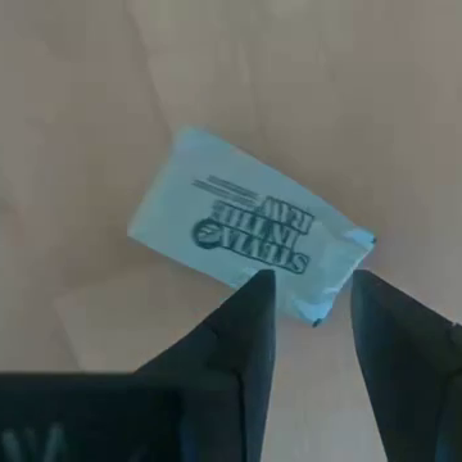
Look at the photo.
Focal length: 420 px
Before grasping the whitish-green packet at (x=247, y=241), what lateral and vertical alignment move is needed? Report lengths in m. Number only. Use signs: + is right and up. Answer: [-0.017, 0.012]
